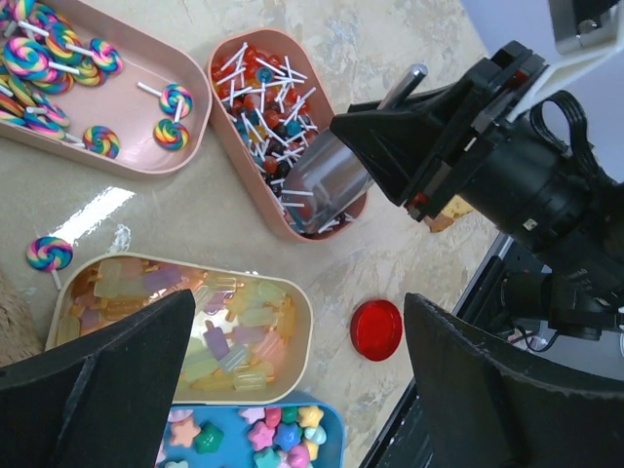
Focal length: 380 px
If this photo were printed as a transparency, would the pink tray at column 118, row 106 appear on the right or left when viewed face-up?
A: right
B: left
B: left
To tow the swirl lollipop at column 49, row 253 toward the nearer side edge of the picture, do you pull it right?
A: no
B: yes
A: no
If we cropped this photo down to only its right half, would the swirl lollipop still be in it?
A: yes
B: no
B: no
